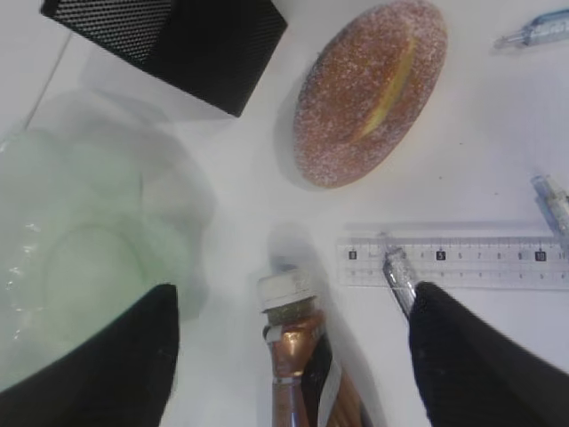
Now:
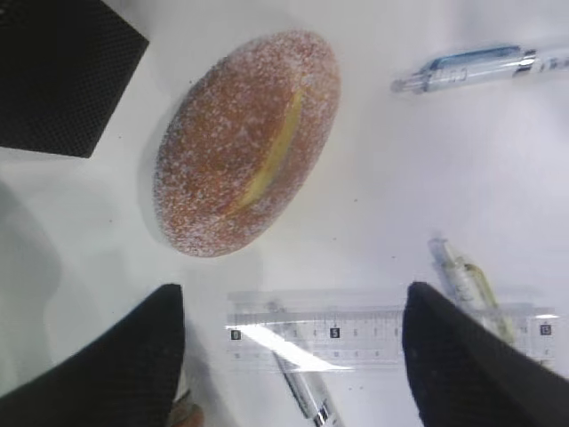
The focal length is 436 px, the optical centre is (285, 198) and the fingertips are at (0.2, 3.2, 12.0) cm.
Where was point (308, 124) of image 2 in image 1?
[420, 65]
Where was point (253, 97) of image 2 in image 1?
[375, 45]
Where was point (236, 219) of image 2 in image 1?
[357, 145]
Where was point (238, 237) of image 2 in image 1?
[358, 161]
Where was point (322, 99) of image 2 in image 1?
[432, 46]
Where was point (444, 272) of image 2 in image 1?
[547, 204]
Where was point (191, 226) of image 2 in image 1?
[322, 153]
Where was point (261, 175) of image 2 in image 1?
[379, 110]
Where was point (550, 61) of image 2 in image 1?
out of view
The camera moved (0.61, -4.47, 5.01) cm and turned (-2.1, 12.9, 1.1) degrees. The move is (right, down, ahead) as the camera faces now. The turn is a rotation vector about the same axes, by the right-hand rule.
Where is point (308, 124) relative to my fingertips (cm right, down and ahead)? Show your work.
Same point in image 1: (420, 65)
Lens distortion: small
Corrected for the turn = (420, 65) rotated by (2.1, -12.9, -1.1) degrees = (316, 52)
Parallax in y = 52 - 124 = -72 px
Pixels from centre = 52 - 198 = -146 px
Depth = (focal length · move down - pixels from centre · move ahead) / parallax = (436 · (-4.47) - (-146) · 5.01) / (-72) = (-1948.92 - (-731.46)) / (-72) = -1217.46 / (-72) = 16.9 cm
Right of the camera = (x - centre x) · depth / focal length = (308 - 285) · 16.9 / 436 = 0.9 cm
Down from the camera = (y - centre y) · depth / focal length = (124 - 198) · 16.9 / 436 = -2.9 cm
Offset = (right, down, depth) - fingertips = (0.9, -2.9, 16.9) - (0.2, 3.2, 12.0) = (0.7, -6.1, 4.9) cm
Between the fingers? no
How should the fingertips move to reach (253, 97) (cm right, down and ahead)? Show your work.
Same point in image 1: (375, 45)
Lens distortion: small
Corrected for the turn = (375, 45) rotated by (2.1, -12.9, -1.1) degrees = (273, 29)
Parallax in y = 29 - 97 = -68 px
Pixels from centre = 29 - 198 = -169 px
Depth = (focal length · move down - pixels from centre · move ahead) / parallax = (436 · (-4.47) - (-169) · 5.01) / (-68) = (-1948.92 - (-846.69)) / (-68) = -1102.23 / (-68) = 16.2 cm
Right of the camera = (x - centre x) · depth / focal length = (253 - 285) · 16.2 / 436 = -1.2 cm
Down from the camera = (y - centre y) · depth / focal length = (97 - 198) · 16.2 / 436 = -3.8 cm
Offset = (right, down, depth) - fingertips = (-1.2, -3.8, 16.2) - (0.2, 3.2, 12.0) = (-1.4, -7.0, 4.2) cm
Between the fingers? no
